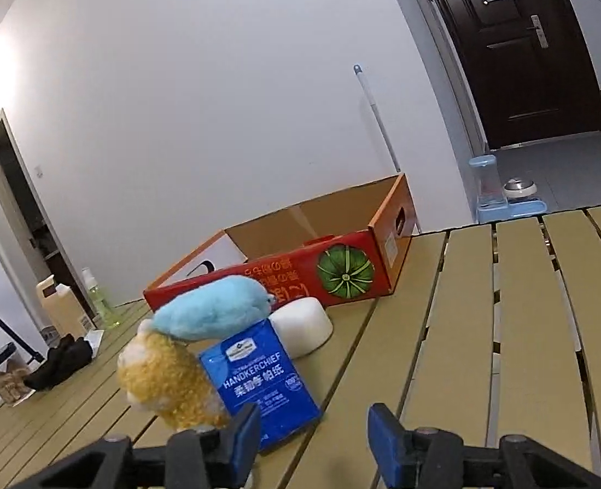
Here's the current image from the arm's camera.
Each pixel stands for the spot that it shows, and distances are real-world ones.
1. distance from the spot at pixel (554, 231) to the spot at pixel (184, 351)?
1.2 ft
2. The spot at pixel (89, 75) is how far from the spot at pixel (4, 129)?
5.1 ft
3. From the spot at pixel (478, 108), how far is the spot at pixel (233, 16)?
8.3 ft
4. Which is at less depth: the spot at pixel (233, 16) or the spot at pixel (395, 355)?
the spot at pixel (395, 355)
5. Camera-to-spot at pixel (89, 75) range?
6.7 ft
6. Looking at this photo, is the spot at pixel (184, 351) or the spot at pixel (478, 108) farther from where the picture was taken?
the spot at pixel (478, 108)
